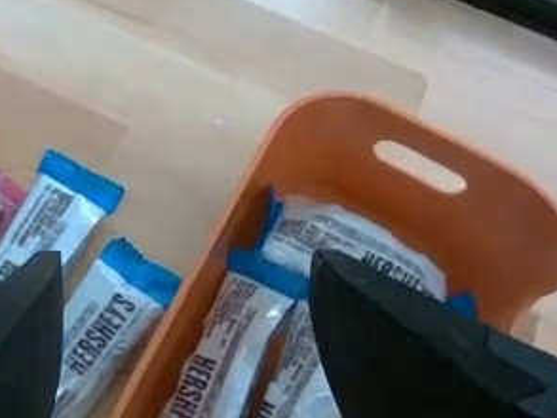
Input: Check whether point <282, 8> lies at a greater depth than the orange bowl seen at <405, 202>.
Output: Yes.
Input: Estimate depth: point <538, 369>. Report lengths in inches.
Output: 2.9in.
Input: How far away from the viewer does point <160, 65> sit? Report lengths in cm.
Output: 26.9cm.
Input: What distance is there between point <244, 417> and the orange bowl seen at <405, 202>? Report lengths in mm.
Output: 99mm.
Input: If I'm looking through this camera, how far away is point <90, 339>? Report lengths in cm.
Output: 20.7cm.
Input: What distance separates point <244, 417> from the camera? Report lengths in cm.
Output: 20.3cm.
